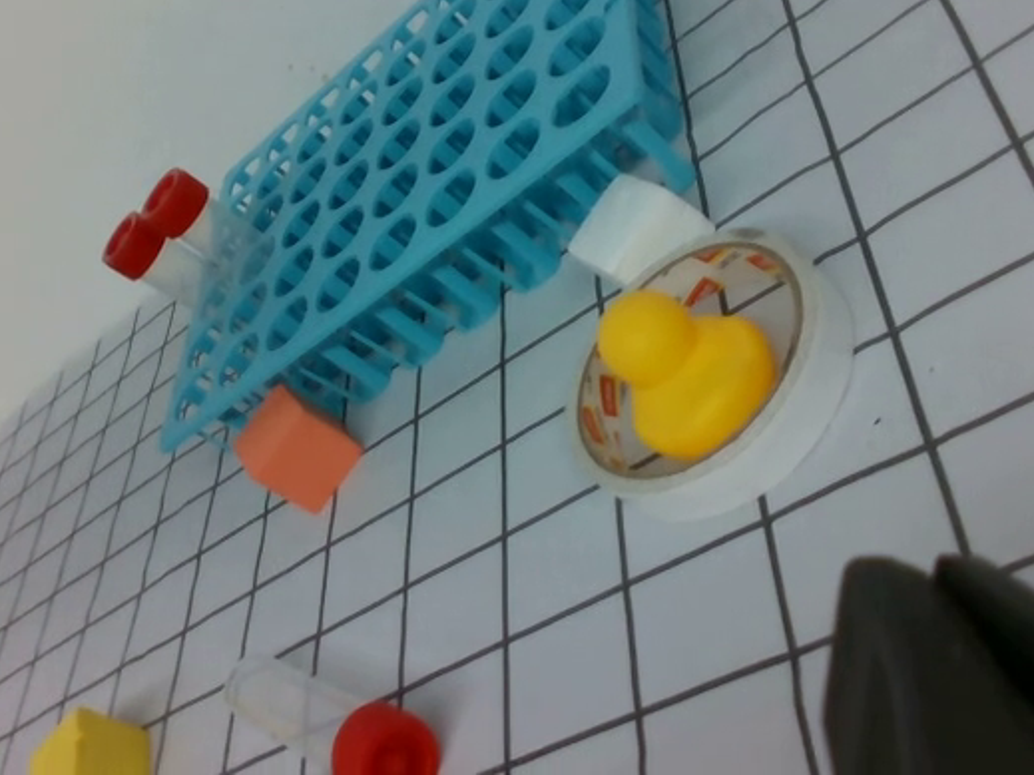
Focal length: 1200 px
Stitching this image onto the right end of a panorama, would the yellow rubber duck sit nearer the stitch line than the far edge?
no
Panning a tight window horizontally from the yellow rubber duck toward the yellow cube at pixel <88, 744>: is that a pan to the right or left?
left
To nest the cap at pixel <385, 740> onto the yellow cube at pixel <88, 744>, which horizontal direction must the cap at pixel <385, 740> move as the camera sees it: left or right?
left
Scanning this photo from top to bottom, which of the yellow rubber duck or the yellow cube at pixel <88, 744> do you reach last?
the yellow cube
